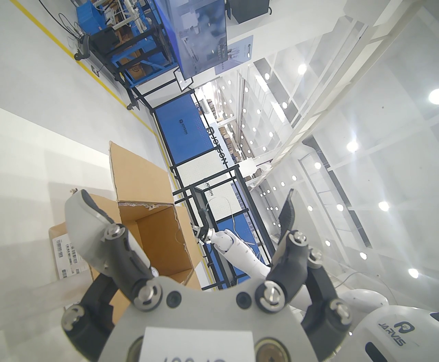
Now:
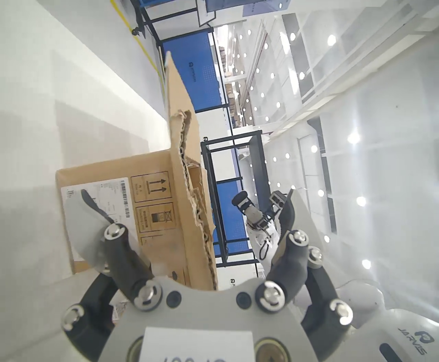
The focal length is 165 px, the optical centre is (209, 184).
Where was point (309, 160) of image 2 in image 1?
[317, 177]
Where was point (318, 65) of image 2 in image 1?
[297, 93]
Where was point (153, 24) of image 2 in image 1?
[145, 97]
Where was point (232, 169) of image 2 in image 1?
[236, 203]
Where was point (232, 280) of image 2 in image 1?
hidden
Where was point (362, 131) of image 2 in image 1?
[358, 138]
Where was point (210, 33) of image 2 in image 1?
[192, 94]
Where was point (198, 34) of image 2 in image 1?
[182, 96]
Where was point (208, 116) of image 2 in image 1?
[206, 159]
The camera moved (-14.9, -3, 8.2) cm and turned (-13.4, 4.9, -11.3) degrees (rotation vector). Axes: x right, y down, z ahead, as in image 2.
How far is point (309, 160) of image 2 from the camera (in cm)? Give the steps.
In image 1: (317, 177)
Lens distortion: small
Corrected for the turn = (317, 177) rotated by (13.4, -4.9, 11.3) degrees = (303, 159)
Parallax in x = 303 - 309 = -6 px, too small to triangulate
Depth ≈ 542.3 cm
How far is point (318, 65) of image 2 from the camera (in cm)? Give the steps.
In image 1: (297, 93)
Lens distortion: too large to triangulate
Depth ≈ 385.2 cm
